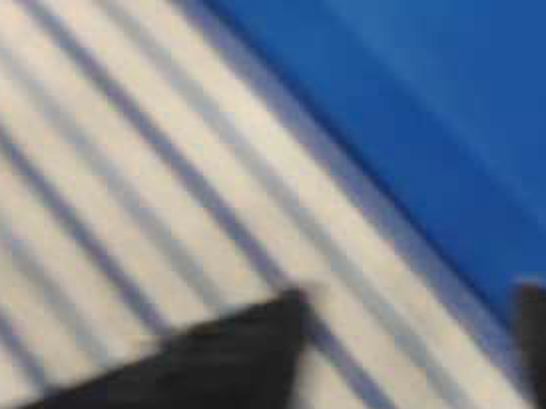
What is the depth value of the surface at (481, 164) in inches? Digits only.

11.9

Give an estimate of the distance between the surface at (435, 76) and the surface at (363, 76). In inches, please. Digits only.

0.7

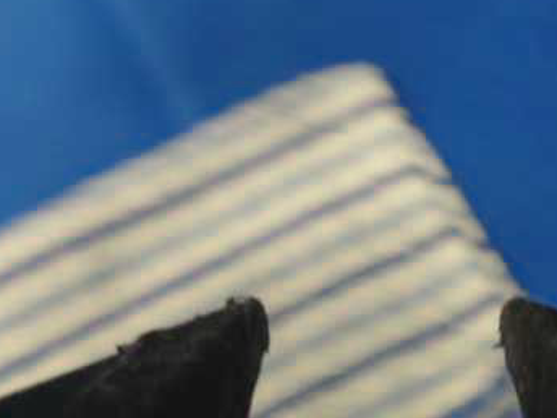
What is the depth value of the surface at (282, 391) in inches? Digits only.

12.5

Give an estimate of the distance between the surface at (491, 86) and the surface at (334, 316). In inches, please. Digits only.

3.9

